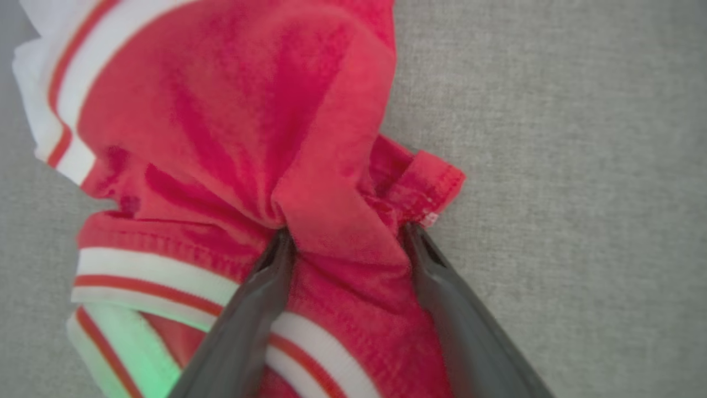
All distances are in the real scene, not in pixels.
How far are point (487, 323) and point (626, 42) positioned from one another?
16.6cm

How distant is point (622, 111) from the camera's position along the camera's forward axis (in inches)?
4.92

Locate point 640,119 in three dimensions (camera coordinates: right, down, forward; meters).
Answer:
(0.138, -0.035, 0.123)

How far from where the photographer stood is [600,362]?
0.111 metres

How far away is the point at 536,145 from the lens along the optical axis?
127mm

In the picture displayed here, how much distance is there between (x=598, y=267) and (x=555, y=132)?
2.48 inches

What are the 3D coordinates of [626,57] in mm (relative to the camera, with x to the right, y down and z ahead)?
(138, -68, 130)

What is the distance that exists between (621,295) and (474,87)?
4.49 inches

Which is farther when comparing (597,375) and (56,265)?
(56,265)

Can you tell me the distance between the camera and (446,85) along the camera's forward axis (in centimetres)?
13.8

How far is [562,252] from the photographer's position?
119 mm

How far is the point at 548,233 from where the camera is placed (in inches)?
4.74

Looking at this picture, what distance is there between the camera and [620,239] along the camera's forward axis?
0.117m

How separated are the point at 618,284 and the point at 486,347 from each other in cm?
10.2

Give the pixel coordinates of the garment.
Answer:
(232, 110)

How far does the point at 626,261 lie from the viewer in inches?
4.53
